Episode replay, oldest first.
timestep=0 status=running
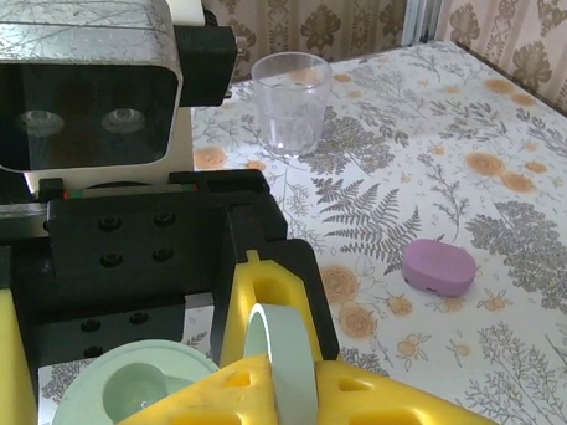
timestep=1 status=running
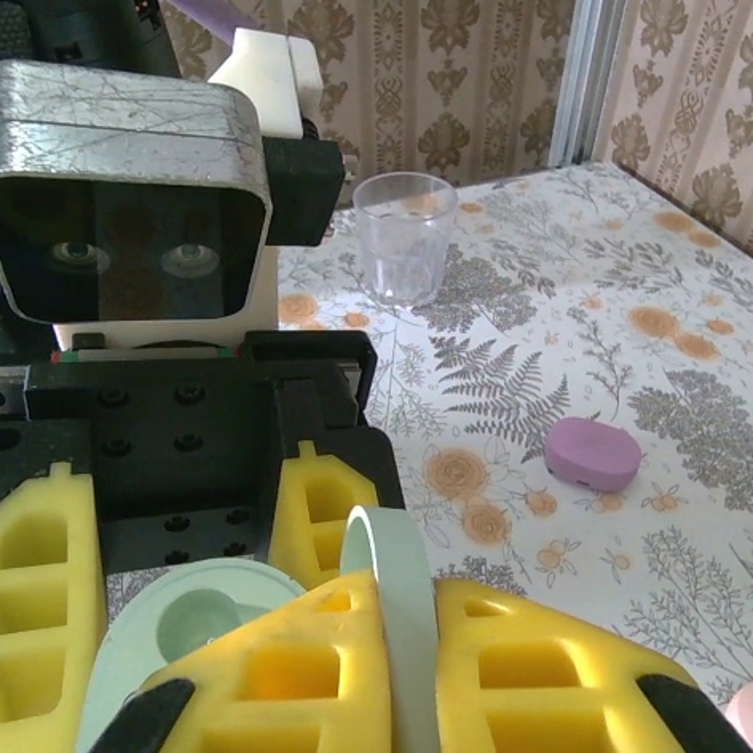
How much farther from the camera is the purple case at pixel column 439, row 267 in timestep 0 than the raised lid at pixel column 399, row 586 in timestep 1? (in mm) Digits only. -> 316
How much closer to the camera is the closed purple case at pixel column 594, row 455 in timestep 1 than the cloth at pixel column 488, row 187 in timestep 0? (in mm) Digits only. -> 114
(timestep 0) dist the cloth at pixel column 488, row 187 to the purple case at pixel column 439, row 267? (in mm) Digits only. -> 153
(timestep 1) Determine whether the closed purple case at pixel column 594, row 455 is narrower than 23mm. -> No.
